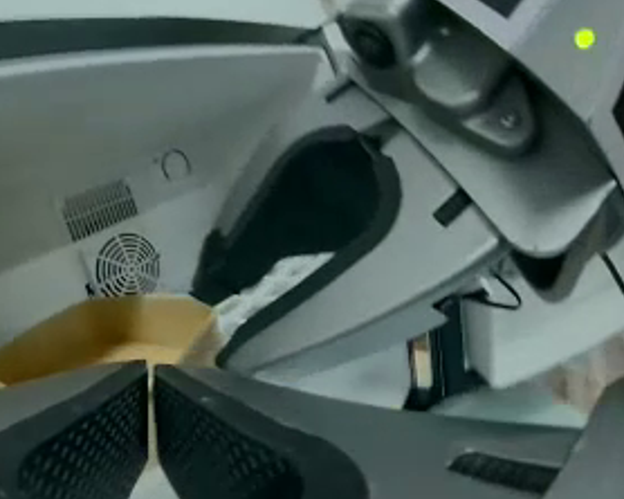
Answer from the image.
depth of point 162,1 - 688 mm
which nearer the container seen at 93,340 vs point 221,34 - point 221,34
distance the container seen at 93,340 to point 86,338 - 6 mm
closer: point 281,75 or point 398,241 - point 398,241
camera-nearest of point 86,338 and point 277,192 - point 277,192
point 72,225 camera range - 274 mm
